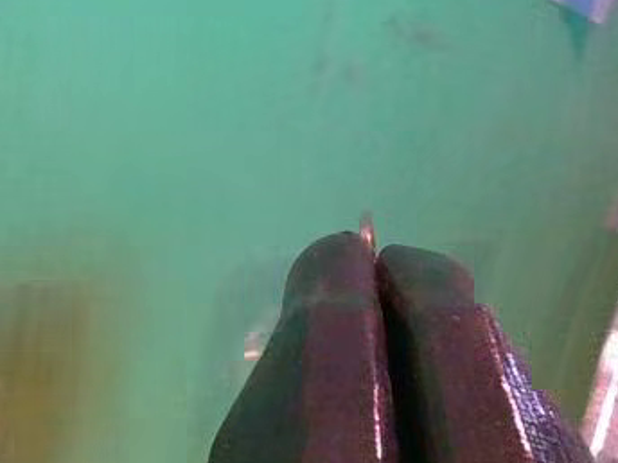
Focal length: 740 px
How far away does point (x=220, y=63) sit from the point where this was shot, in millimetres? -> Approximately 152 millimetres.
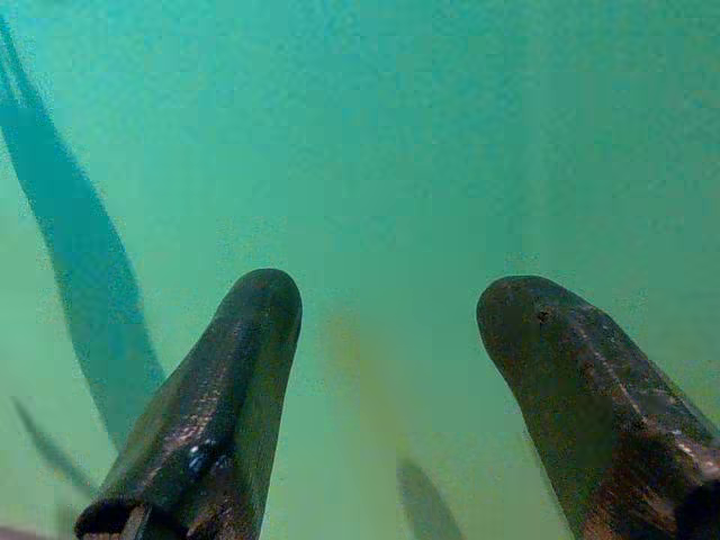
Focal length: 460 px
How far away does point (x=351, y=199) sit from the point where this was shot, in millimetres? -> Approximately 118 millimetres.
